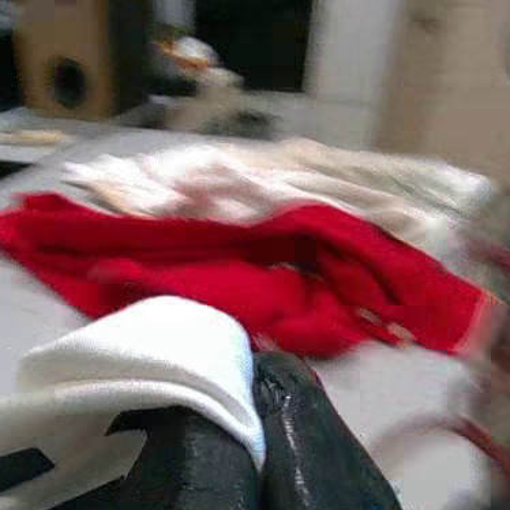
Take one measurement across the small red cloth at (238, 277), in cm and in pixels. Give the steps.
True size ≈ 47.2 cm
Edges: (29, 269), (475, 287)
Size in pixels = sqrt((475 - 29)^2 + (287 - 269)^2) = 446 px
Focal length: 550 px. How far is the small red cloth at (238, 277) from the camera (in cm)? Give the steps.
Distance from the camera = focal length * true size / size in pixels = 550 * 47.2 / 446 = 58.2 cm
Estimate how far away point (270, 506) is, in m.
0.062
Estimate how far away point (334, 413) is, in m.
0.074
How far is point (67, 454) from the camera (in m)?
0.091
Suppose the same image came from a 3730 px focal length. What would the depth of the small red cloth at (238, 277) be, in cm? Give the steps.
Distance from the camera = focal length * true size / size in pixels = 3730 * 47.2 / 446 = 394.7 cm
